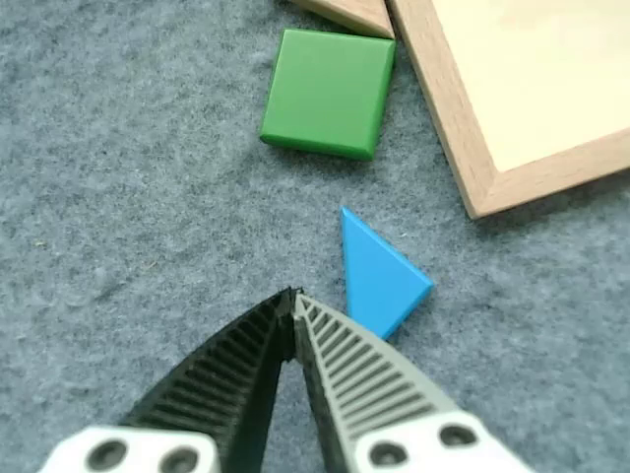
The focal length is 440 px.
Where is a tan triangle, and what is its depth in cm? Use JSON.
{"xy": [366, 17], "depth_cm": 13.2}
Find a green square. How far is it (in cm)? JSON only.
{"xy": [331, 76], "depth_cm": 13.3}
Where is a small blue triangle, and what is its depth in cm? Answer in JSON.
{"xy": [386, 286], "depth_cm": 12.5}
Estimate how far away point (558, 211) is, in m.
0.13
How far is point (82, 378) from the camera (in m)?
0.15
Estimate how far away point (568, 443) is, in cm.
12.3
